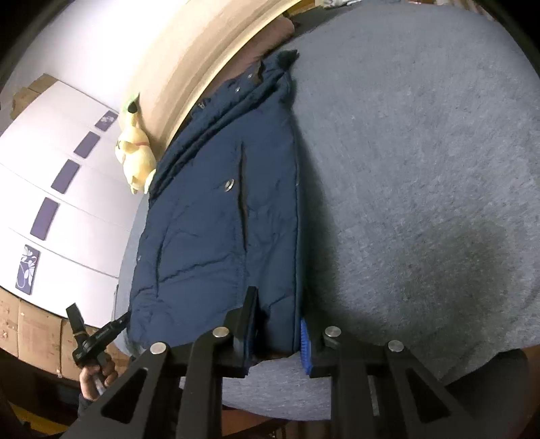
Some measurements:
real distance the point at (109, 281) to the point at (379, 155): 1674 millimeters.
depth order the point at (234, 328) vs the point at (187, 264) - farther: The point at (187, 264).
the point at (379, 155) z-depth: 142 millimeters.
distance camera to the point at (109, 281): 1152 millimeters.
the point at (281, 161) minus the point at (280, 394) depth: 48 millimeters.
